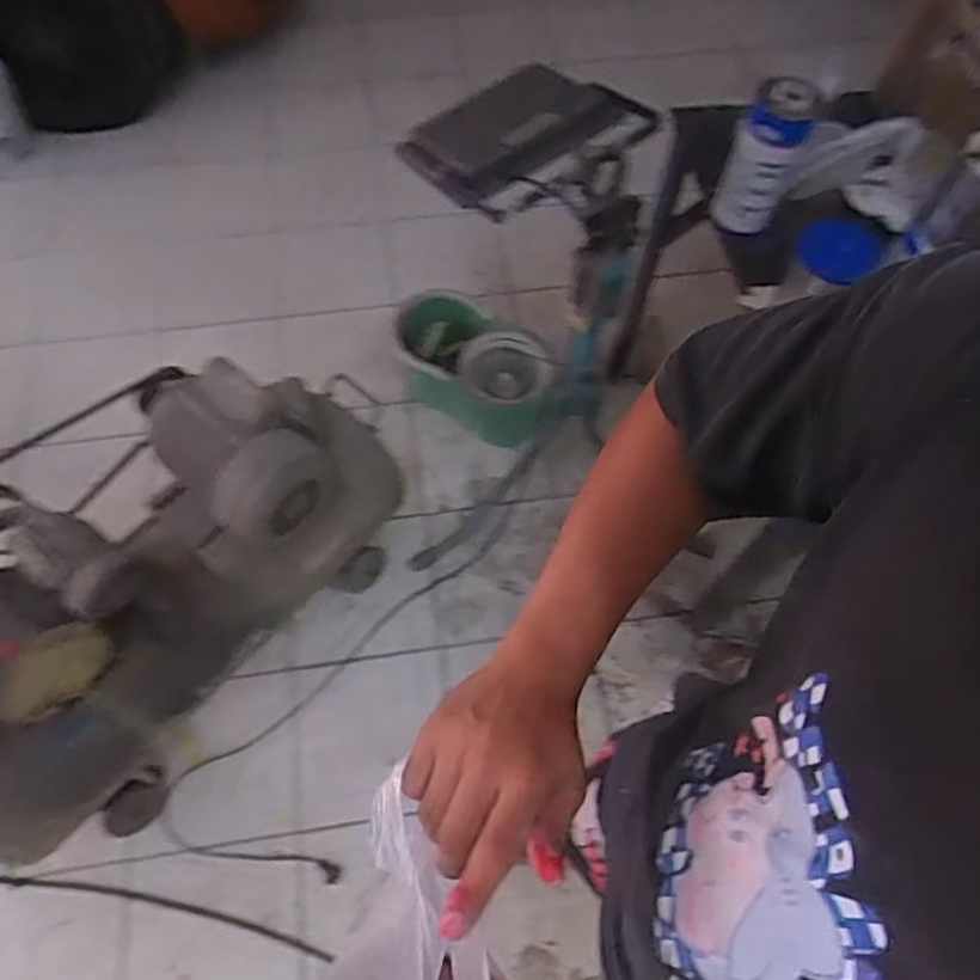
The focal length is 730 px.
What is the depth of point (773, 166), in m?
0.955
